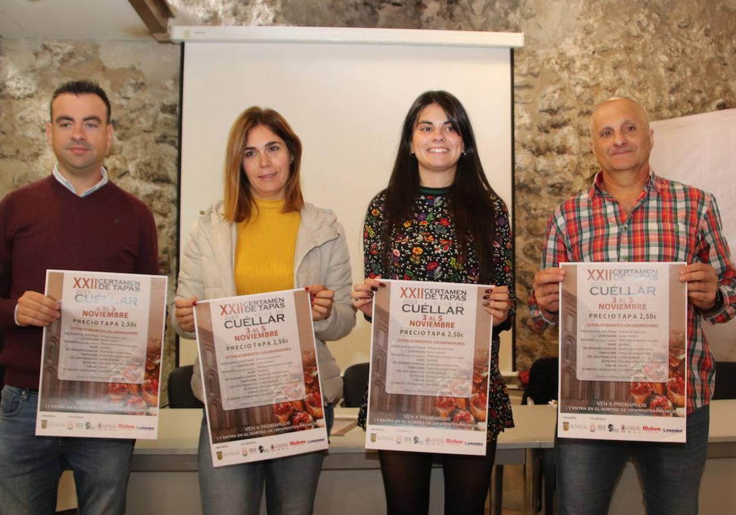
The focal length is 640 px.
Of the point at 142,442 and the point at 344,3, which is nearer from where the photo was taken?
the point at 142,442

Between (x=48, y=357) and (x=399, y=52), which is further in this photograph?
(x=399, y=52)

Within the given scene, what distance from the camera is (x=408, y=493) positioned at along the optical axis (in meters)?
1.84

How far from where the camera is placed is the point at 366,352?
170 inches

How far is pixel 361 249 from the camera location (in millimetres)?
4227

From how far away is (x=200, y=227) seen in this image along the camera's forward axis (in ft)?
6.50

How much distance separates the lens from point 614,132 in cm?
209

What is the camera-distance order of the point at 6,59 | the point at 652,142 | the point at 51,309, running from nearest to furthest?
the point at 51,309, the point at 652,142, the point at 6,59

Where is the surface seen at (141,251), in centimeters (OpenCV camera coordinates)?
(-76, -2, 213)

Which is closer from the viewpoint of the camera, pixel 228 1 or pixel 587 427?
pixel 587 427

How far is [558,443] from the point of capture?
203cm

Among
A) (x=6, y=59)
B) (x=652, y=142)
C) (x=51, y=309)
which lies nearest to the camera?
(x=51, y=309)

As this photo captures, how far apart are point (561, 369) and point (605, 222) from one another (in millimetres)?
505

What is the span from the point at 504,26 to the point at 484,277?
3.36m

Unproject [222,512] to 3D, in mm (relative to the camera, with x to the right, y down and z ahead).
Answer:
(-412, 722, 1804)

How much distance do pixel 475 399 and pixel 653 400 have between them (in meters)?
0.53

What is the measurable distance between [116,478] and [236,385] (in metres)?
0.51

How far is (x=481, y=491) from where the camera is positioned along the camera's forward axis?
1815 millimetres

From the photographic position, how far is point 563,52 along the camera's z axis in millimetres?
4650

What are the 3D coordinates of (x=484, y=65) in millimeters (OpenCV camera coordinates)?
(795, -1317, 4406)

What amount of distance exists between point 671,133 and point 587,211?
2.77 metres

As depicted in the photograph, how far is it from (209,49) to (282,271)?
287 centimetres

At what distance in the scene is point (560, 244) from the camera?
2.11 m
